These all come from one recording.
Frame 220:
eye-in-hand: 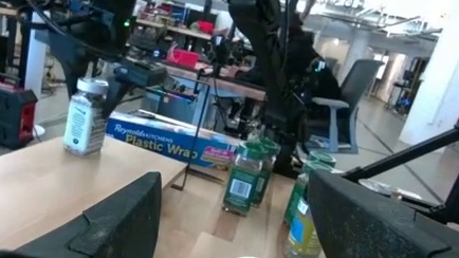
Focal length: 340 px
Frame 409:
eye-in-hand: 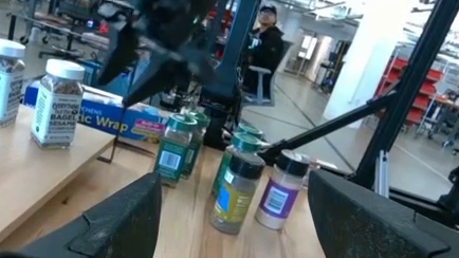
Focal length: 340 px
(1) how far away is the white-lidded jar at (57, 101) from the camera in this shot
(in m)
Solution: 0.411 meters
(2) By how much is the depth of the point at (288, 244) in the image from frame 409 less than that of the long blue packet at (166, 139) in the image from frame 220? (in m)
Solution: 0.187 meters
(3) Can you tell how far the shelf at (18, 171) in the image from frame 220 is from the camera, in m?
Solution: 0.387 meters
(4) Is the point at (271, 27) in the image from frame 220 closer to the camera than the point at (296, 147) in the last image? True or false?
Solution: True
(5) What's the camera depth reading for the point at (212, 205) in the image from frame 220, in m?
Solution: 0.537 meters
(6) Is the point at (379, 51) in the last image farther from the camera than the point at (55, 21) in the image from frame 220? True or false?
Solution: True
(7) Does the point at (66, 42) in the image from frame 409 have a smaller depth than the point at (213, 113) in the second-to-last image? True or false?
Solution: False
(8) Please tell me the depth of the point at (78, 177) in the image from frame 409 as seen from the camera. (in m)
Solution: 0.462 meters
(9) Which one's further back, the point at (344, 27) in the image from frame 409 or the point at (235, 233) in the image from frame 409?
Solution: The point at (344, 27) in the image from frame 409
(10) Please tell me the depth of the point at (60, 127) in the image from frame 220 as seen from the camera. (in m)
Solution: 2.795 meters
